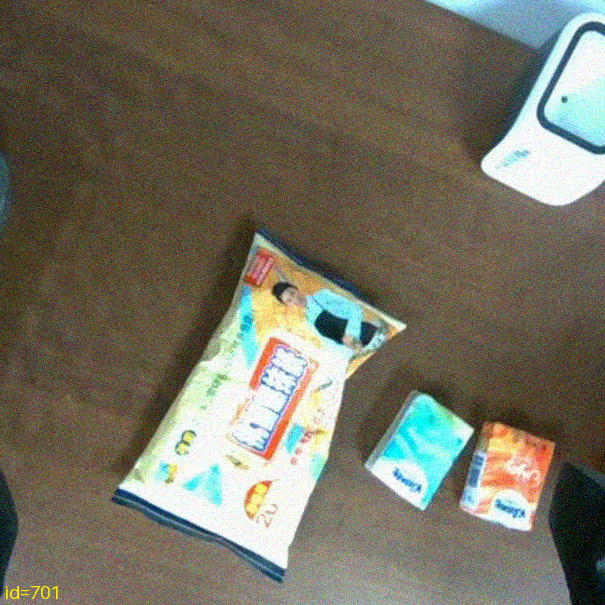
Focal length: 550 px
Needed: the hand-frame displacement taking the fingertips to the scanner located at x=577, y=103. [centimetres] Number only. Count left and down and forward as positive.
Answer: (-22.8, -2.6, +38.2)
